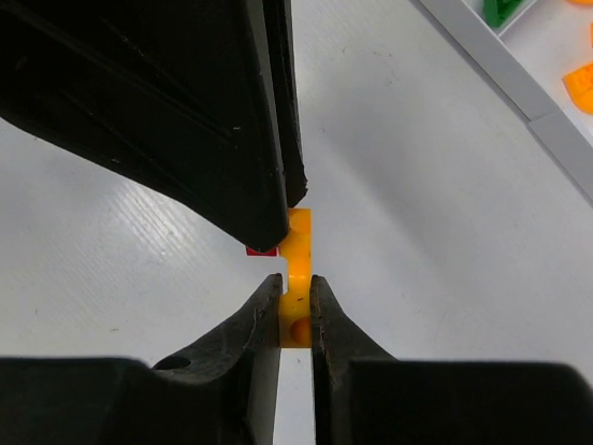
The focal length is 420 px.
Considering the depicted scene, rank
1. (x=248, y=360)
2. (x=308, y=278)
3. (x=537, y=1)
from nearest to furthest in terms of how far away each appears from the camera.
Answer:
(x=248, y=360), (x=308, y=278), (x=537, y=1)

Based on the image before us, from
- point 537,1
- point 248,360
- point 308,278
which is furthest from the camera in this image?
point 537,1

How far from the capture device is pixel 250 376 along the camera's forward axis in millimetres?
79

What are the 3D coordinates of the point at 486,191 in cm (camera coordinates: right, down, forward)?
(13.8, -2.2, 30.2)

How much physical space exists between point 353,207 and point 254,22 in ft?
0.743

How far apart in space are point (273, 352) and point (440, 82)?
254mm

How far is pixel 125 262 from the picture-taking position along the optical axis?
0.311 m

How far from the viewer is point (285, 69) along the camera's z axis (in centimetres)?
11.3

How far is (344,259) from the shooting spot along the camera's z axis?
12.07 inches

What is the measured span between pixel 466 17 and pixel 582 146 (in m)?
0.112

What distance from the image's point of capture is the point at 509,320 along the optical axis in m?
0.305

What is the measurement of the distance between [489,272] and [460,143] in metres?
0.097

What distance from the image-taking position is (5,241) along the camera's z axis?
31.2 centimetres

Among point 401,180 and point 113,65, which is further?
point 401,180

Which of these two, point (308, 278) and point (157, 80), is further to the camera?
point (308, 278)

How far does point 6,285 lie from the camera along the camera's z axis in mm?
314

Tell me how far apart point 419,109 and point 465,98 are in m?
0.034

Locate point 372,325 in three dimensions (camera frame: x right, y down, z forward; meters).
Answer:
(0.056, 0.076, 0.308)

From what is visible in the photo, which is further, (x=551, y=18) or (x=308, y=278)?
(x=551, y=18)

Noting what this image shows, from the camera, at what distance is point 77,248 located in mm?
311

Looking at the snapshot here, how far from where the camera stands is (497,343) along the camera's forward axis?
1.004 ft

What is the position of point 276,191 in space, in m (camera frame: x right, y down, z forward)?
(-0.005, -0.008, 0.112)

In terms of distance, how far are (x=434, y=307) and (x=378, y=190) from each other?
96 mm
